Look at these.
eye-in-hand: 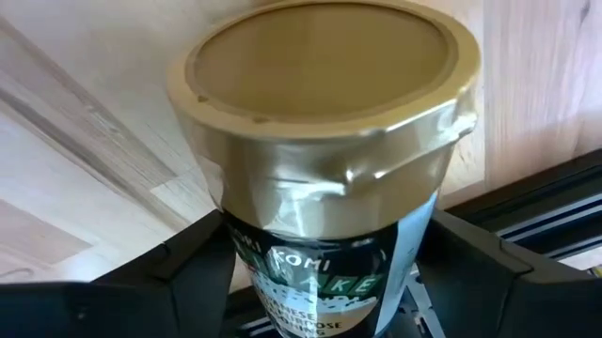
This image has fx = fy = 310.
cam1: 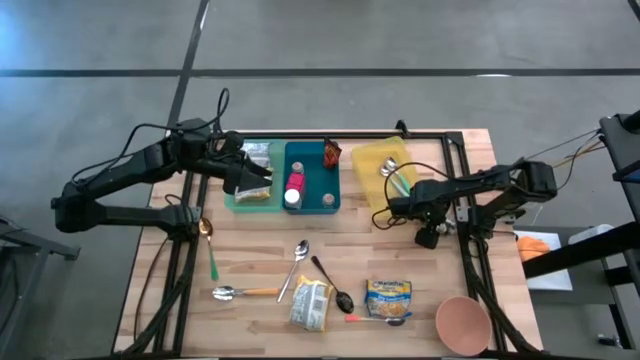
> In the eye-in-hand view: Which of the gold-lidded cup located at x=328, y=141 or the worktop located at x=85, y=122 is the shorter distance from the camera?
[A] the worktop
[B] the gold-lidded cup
B
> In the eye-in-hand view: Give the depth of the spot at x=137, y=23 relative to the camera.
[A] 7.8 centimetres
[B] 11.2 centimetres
A
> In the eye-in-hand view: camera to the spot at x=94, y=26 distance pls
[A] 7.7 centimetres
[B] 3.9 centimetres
A
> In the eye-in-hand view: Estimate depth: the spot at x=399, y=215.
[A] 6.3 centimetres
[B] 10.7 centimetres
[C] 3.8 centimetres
A
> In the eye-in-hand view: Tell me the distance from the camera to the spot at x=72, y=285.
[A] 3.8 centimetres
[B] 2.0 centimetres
A
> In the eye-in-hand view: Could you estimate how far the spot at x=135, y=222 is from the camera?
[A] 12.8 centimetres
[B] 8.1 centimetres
A
